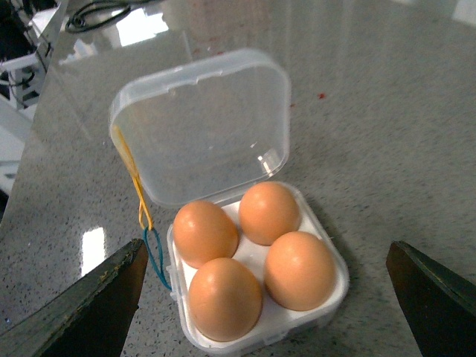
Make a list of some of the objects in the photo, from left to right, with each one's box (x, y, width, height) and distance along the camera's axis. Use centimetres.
- brown egg: [173, 201, 66, 67], 17.9 cm
- brown egg: [189, 258, 74, 83], 14.7 cm
- brown egg: [239, 181, 62, 64], 18.4 cm
- brown egg: [264, 231, 72, 80], 15.5 cm

